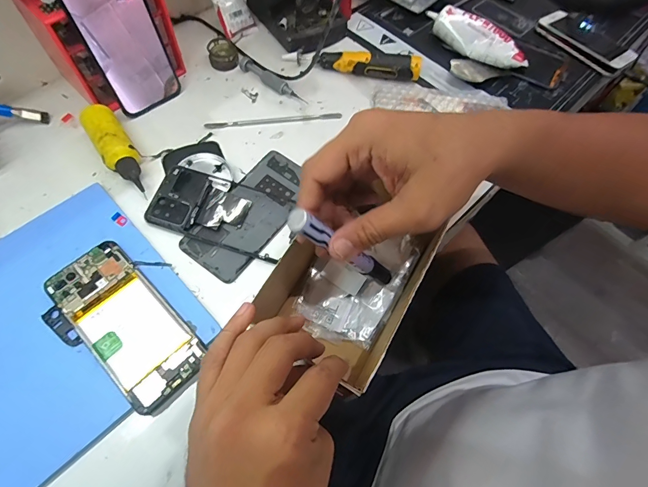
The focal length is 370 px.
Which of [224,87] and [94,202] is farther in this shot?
[224,87]

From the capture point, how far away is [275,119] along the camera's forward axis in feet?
1.538

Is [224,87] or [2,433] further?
[224,87]

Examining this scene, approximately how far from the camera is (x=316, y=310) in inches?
13.68

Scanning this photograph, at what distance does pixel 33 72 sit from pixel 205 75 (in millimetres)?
210

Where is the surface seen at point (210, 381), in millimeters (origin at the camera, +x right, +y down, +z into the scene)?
(-65, 78, 212)

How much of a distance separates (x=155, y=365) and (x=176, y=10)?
50.1 cm

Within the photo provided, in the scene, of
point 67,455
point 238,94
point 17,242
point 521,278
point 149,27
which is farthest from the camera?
point 521,278

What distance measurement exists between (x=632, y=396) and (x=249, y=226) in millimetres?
344

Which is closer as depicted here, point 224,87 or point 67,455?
point 67,455

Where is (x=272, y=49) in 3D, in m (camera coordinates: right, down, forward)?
(-0.073, -0.273, 0.525)

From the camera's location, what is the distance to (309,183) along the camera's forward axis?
0.793 feet

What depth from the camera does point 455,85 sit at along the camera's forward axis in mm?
506

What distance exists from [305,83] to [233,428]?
17.17 inches

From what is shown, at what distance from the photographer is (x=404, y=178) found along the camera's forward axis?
230mm

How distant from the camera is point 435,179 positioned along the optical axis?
0.223 meters

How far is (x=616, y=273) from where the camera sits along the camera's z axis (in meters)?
1.194

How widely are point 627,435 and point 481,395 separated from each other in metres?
0.165

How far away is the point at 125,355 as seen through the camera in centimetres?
31.5

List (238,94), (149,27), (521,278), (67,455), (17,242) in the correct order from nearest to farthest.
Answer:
(67,455) < (17,242) < (149,27) < (238,94) < (521,278)

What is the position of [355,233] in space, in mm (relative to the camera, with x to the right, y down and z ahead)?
(21, -6, 246)

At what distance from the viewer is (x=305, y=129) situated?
1.525ft

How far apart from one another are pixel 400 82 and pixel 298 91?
139 mm
